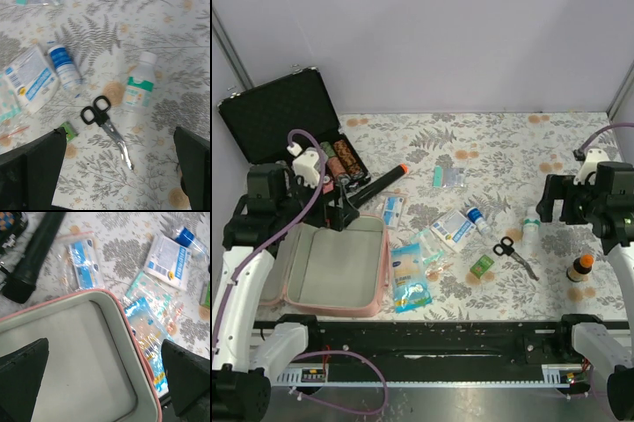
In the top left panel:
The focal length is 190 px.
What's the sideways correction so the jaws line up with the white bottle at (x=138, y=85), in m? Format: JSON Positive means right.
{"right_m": 0.029}
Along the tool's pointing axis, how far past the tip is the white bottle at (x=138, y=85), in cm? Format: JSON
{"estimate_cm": 13.6}
